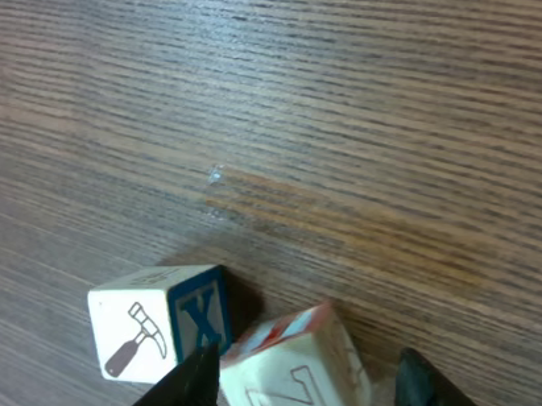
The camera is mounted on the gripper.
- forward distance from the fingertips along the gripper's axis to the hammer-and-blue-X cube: 25 mm
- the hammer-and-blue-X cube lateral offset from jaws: 42 mm left
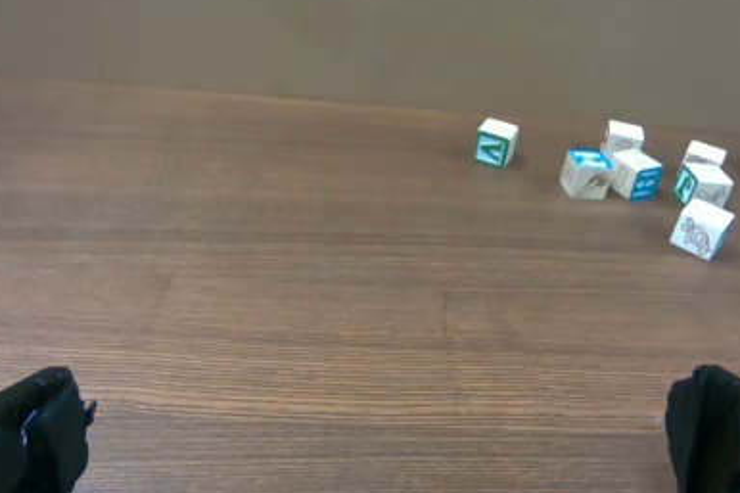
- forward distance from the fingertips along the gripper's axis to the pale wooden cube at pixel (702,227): 314 mm
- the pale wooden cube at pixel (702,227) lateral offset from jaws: 226 mm right
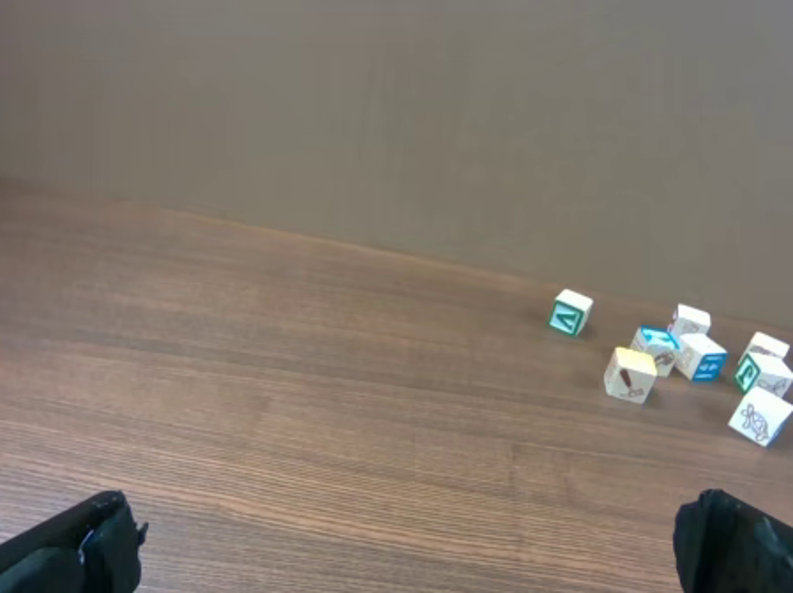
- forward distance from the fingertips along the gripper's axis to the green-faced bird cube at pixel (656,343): 359 mm
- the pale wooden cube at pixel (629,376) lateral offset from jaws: 167 mm right
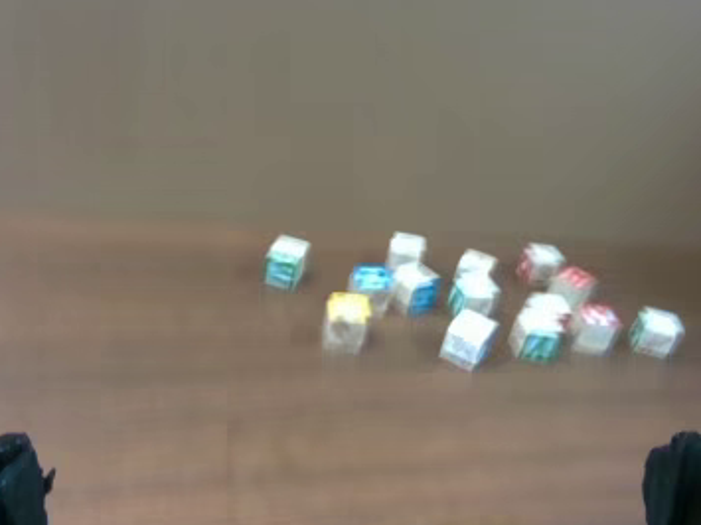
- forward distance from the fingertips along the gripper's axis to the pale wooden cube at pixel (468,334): 358 mm
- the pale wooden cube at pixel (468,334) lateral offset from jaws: 91 mm right
